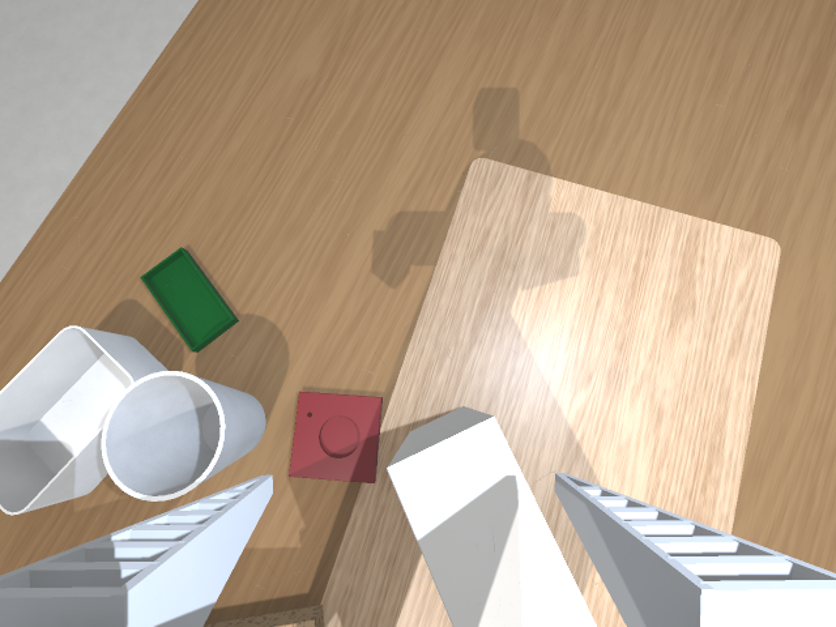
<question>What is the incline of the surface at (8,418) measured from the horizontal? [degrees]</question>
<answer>around 90°</answer>
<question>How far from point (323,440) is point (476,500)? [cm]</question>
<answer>around 20.4 cm</answer>
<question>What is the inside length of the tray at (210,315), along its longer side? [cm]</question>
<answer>around 8.3 cm</answer>
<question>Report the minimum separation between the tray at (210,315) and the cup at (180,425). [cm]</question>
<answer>around 4.3 cm</answer>
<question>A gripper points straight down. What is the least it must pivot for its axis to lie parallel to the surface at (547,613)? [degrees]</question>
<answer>around 90°</answer>
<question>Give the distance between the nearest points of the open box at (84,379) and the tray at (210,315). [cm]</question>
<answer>around 2.8 cm</answer>
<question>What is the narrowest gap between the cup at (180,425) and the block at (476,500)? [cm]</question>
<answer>around 11.1 cm</answer>
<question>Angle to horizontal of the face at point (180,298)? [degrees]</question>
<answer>around 0°</answer>
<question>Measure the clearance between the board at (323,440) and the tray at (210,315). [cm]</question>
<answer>around 8.7 cm</answer>
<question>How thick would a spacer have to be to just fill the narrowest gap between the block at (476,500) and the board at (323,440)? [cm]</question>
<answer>around 2.5 cm</answer>
